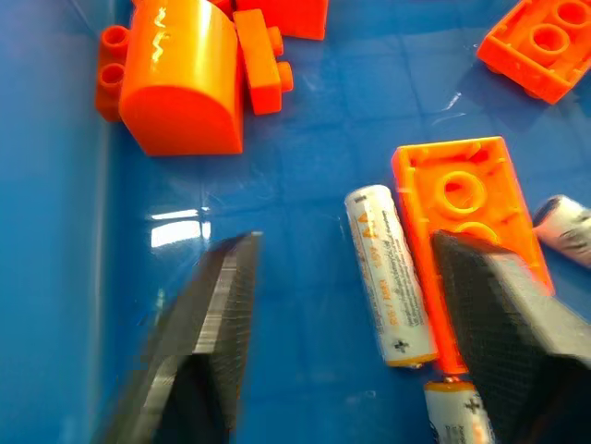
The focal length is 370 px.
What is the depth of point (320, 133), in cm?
13.1
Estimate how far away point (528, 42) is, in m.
0.127
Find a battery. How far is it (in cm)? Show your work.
Pixel: (392, 289)
Edges: (366, 186), (412, 367)
Size in the image = sqrt((412 - 366)^2 + (367 - 186)^2) = 187 px
True size: about 5.2 cm
Distance from the camera = focal length * true size / size in the image = 370 * 5.2 / 187 = 10.3 cm
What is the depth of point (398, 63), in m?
0.140
